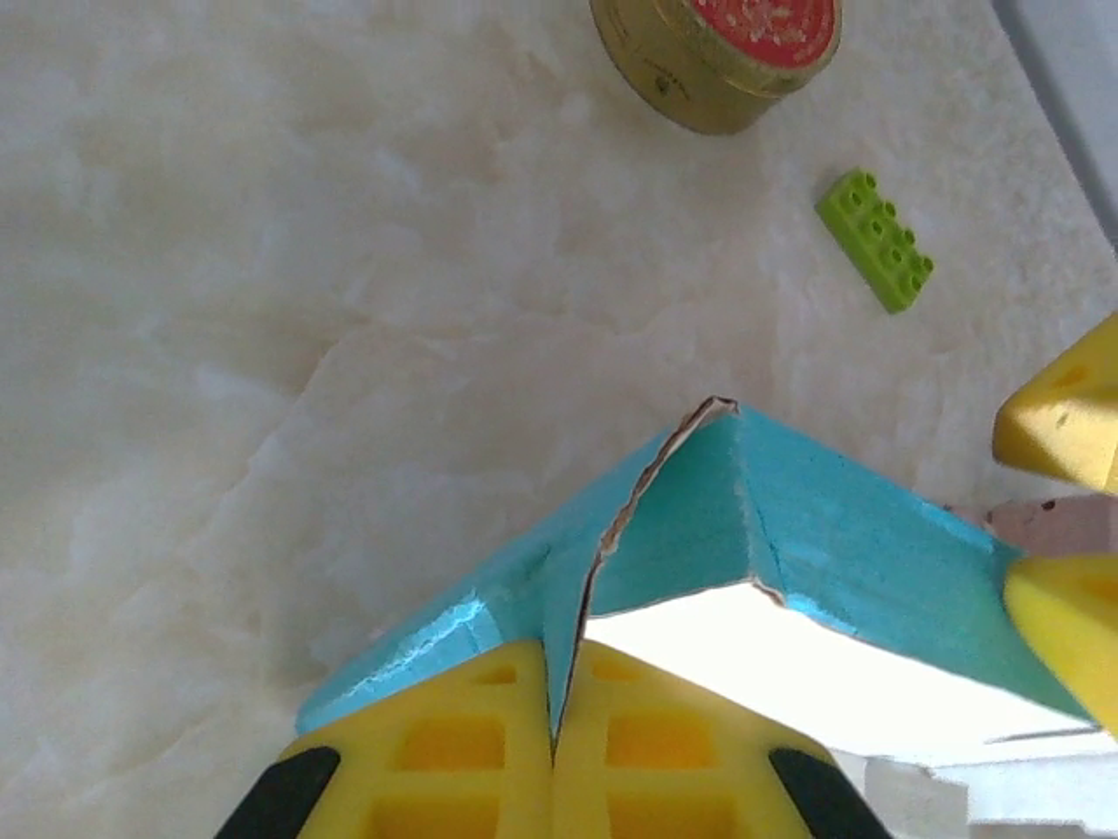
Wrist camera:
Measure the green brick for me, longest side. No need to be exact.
It comes to about 6 cm.
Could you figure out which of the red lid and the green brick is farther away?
The green brick, by depth.
